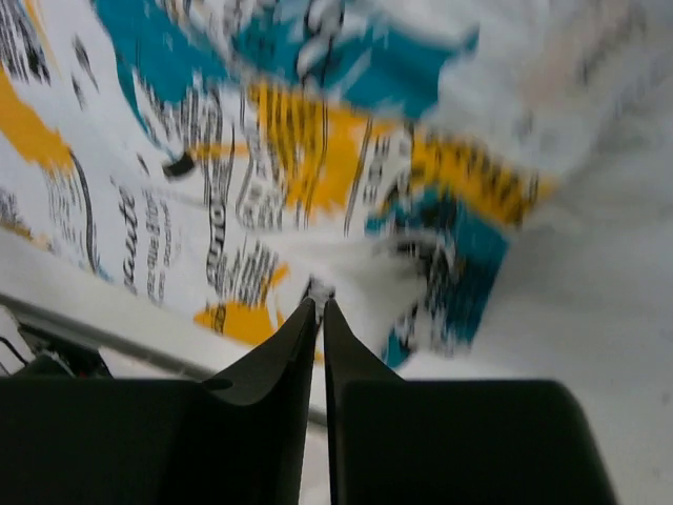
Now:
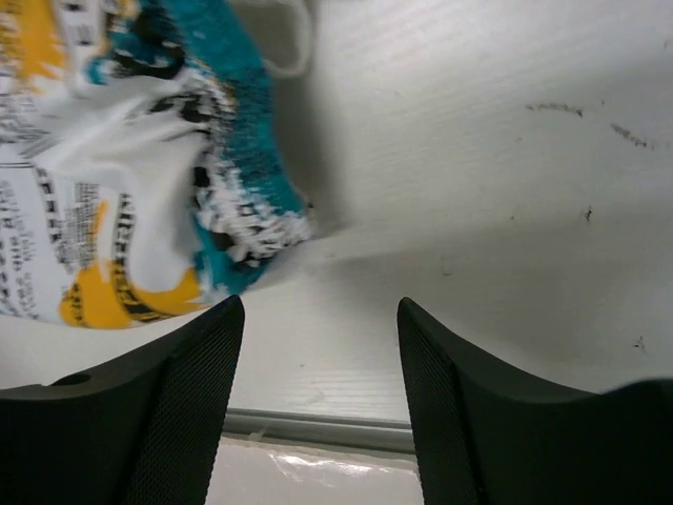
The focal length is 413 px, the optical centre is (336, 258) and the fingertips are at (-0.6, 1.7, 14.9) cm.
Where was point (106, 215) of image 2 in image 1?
[285, 280]
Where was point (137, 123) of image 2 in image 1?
[378, 257]
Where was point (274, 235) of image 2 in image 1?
[443, 354]
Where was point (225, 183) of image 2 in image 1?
[432, 318]
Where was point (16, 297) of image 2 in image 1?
[144, 288]
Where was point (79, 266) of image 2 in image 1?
[237, 299]
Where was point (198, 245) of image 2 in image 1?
[386, 346]
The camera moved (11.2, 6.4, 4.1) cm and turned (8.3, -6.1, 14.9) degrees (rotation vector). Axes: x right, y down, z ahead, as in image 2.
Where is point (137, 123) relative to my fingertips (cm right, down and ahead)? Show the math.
In image 1: (378, 257)
Lens distortion: small
Without the rotation = (378, 257) rotated by (-8.3, 6.1, -14.9) degrees = (429, 300)
Disparity in x = 429 - 137 = 292 px
Pixels from centre = 429 - 336 = 93 px
Depth = (focal length × move right - pixels from centre × move ahead) / disparity = (413 × 11.2 - 93 × 4.1) / 292 = (4625.6 - 381.3) / 292 = 4244.3 / 292 = 14.5 cm
Right of the camera = (x - centre x) × depth / focal length = (137 - 336) × 14.5 / 413 = -7.0 cm
Down from the camera = (y - centre y) × depth / focal length = (123 - 258) × 14.5 / 413 = -4.7 cm
Offset = (right, down, depth) - fingertips = (-7.0, -4.7, 14.5) - (-0.6, 1.7, 14.9) = (-6.4, -6.4, -0.4) cm
Would closing now pinch that exact spot? no
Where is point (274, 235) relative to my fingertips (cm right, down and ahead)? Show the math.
In image 1: (443, 354)
Lens distortion: small
Without the rotation = (443, 354) rotated by (-8.3, 6.1, -14.9) degrees = (528, 384)
Disparity in x = 528 - 274 = 254 px
Pixels from centre = 528 - 336 = 192 px
Depth = (focal length × move right - pixels from centre × move ahead) / disparity = (413 × 11.2 - 192 × 4.1) / 254 = (4625.6 - 787.2) / 254 = 3838.4 / 254 = 15.1 cm
Right of the camera = (x - centre x) × depth / focal length = (274 - 336) × 15.1 / 413 = -2.3 cm
Down from the camera = (y - centre y) × depth / focal length = (235 - 258) × 15.1 / 413 = -0.8 cm
Offset = (right, down, depth) - fingertips = (-2.3, -0.8, 15.1) - (-0.6, 1.7, 14.9) = (-1.7, -2.5, 0.2) cm
Would closing now pinch that exact spot? no
